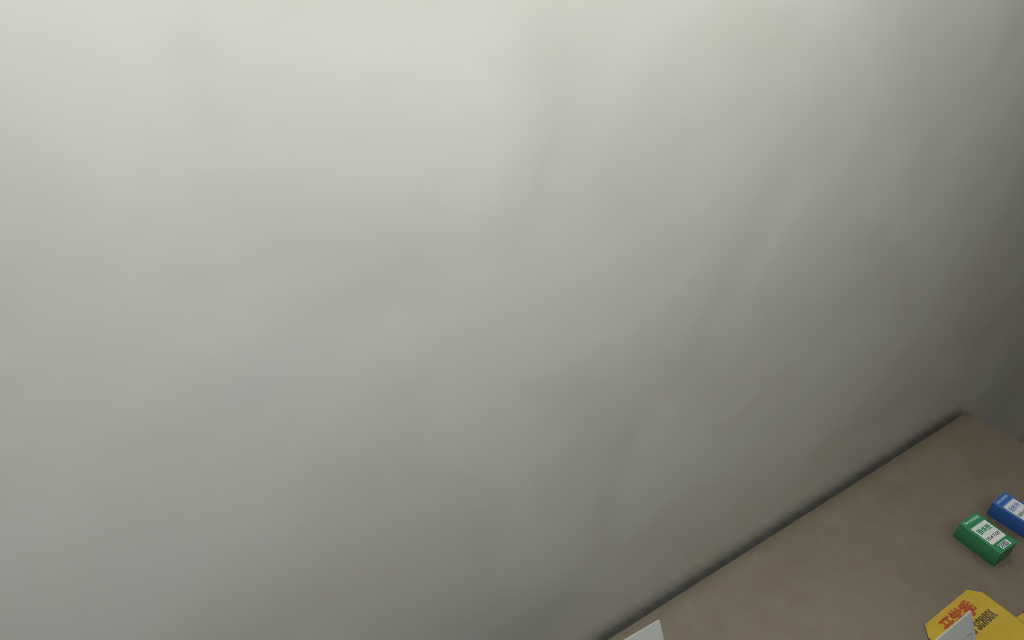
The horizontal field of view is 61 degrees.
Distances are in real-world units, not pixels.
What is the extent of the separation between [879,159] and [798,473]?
0.680 m

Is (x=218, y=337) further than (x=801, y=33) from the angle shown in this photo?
No

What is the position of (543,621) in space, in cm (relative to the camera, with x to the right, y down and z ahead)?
(4.9, 47.0, 136.8)

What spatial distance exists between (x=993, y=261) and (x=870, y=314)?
418mm

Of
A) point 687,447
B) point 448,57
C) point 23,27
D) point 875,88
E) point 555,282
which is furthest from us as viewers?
point 687,447

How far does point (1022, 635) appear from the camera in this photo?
62.11 inches

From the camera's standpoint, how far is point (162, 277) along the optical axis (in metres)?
0.686

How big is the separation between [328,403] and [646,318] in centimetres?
44.2

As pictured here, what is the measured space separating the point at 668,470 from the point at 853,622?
53.1 centimetres

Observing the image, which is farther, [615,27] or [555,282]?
[555,282]

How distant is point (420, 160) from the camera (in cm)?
77.8

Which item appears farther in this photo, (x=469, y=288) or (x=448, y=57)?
(x=469, y=288)

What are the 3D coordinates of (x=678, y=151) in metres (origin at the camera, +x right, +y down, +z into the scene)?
(0.187, -0.189, 0.986)

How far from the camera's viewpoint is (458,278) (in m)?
0.880

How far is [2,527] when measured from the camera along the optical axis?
714mm

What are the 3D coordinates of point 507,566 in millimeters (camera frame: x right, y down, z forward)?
(-6, 343, 1220)

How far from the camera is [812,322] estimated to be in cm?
140.2

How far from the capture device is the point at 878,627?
1.574m

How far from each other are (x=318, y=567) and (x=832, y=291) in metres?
0.892

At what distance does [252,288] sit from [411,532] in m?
0.427

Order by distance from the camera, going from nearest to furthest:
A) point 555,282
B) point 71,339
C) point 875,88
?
1. point 71,339
2. point 555,282
3. point 875,88

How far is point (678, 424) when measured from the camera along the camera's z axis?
130.7 cm

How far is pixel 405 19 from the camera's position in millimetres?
699
